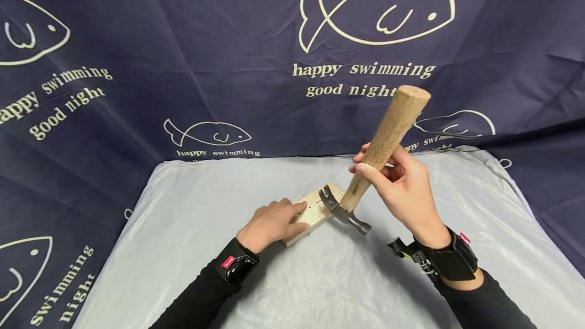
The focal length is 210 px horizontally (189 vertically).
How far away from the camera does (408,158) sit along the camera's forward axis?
287mm

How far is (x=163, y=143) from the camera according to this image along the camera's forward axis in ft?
2.028

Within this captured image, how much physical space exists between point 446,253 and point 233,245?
311 millimetres

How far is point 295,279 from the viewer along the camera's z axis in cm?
45.4

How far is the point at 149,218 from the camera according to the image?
562 mm

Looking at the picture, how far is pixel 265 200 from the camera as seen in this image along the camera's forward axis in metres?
0.588

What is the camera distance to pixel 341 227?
53.0 centimetres

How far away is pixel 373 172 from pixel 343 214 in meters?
0.171

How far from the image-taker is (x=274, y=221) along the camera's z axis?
0.400 metres

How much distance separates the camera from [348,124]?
509mm

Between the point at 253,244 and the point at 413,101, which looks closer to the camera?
the point at 413,101

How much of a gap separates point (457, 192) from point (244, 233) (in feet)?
1.859

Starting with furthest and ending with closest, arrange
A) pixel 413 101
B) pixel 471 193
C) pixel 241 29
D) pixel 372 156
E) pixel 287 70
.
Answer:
1. pixel 471 193
2. pixel 287 70
3. pixel 241 29
4. pixel 372 156
5. pixel 413 101

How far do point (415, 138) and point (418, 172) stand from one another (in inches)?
15.41

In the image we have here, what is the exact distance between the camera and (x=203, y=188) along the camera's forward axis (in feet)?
2.055

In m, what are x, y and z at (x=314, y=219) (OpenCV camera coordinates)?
(0.044, 0.145, 0.506)

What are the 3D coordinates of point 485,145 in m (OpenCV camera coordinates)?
(0.579, -0.064, 0.650)

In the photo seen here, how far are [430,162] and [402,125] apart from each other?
50.2 cm

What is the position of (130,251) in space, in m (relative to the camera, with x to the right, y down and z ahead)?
(-0.389, 0.228, 0.500)

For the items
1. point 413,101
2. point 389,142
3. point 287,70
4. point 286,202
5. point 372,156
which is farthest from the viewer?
point 286,202

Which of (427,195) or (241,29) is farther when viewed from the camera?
(241,29)

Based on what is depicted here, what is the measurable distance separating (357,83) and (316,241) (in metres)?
0.401

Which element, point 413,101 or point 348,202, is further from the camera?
point 348,202
